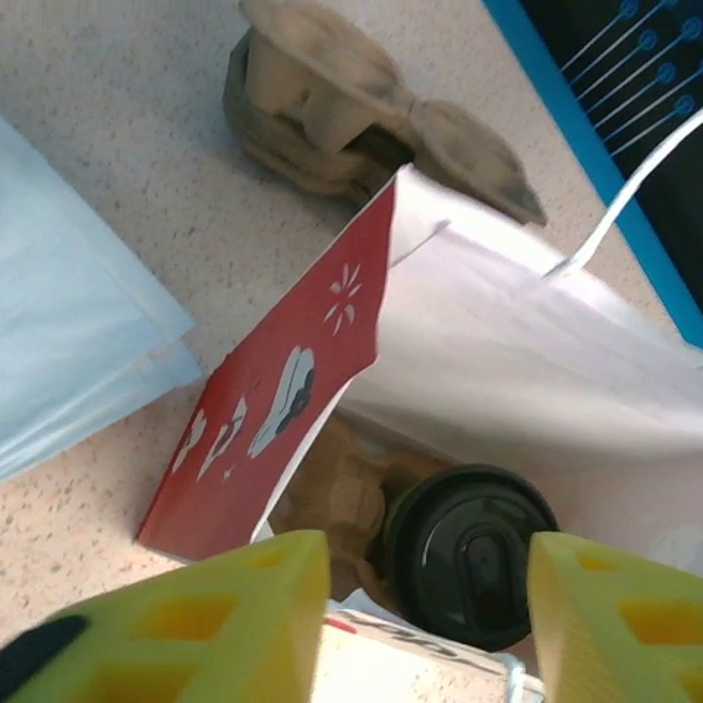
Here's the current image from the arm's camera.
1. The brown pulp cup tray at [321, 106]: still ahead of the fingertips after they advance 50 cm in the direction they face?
no
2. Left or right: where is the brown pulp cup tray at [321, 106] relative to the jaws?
left
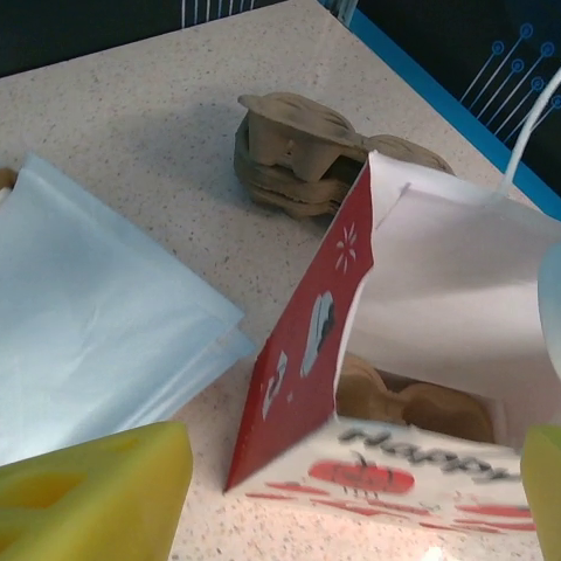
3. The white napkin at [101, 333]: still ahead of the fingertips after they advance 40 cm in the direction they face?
no
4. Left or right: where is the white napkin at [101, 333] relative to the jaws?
left
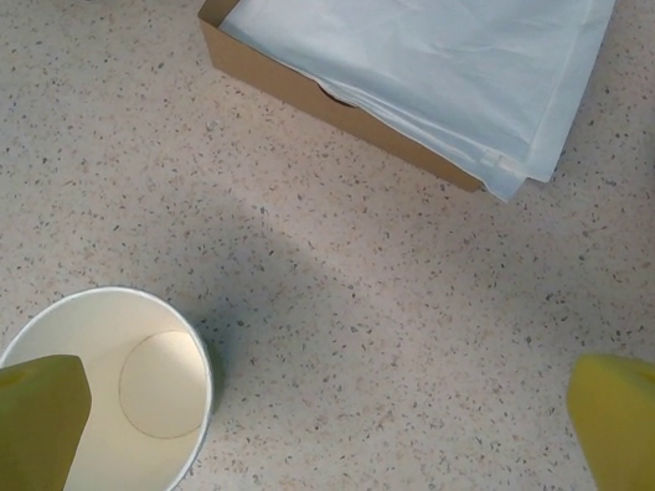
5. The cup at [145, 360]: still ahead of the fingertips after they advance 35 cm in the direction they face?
no
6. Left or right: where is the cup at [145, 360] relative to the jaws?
left
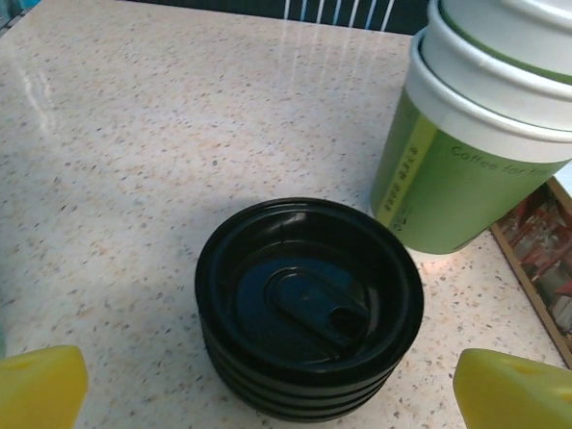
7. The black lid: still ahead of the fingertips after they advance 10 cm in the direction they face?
no
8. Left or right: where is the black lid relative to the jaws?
right
